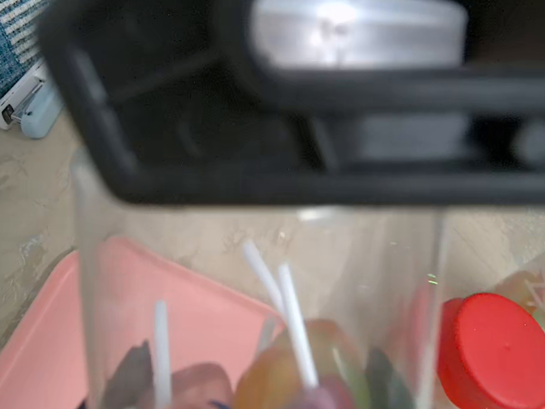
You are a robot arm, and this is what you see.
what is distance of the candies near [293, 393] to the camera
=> 63 millimetres
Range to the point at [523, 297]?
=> 295 millimetres
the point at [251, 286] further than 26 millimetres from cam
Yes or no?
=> Yes
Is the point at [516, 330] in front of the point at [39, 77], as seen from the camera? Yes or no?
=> Yes
